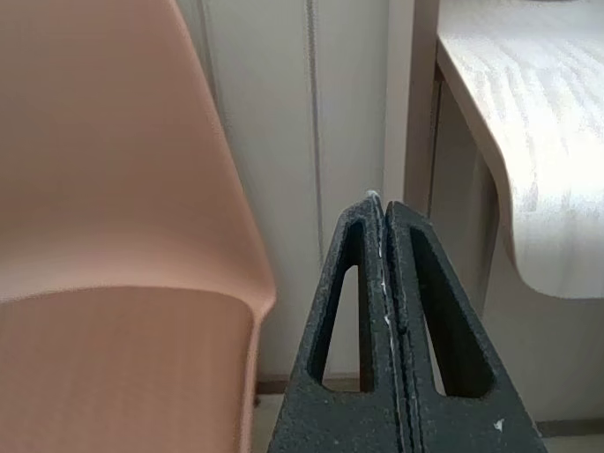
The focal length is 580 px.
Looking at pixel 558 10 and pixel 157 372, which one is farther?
pixel 157 372

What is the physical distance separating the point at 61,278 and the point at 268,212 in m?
0.269

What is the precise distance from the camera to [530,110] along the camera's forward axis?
32.6 centimetres

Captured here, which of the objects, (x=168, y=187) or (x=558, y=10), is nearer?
(x=558, y=10)

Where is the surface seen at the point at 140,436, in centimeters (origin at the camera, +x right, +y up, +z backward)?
(-15.2, -19.9, -54.8)

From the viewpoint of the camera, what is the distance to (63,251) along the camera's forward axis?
70.9cm

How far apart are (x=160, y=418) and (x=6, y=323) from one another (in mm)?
233

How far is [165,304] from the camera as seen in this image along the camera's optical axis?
0.683 m

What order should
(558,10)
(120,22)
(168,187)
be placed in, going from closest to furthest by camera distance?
1. (558,10)
2. (120,22)
3. (168,187)

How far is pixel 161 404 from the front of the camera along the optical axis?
0.576 m

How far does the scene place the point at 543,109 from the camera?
324 mm

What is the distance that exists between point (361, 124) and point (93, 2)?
1.038 feet

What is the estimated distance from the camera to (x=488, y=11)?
444mm

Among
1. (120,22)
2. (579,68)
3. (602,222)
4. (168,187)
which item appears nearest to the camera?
(602,222)

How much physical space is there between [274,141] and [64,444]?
1.301 feet

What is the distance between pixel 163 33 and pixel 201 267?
0.291 meters

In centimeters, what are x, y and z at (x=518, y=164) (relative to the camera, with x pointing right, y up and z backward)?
(11.3, 3.3, -29.6)

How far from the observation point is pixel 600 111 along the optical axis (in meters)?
0.317

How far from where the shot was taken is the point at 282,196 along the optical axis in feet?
2.487

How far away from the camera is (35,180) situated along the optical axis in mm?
654

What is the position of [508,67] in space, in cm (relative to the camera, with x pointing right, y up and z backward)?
(13.5, 10.4, -36.9)

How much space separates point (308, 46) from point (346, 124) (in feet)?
0.356

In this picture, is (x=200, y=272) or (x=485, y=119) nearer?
(x=485, y=119)
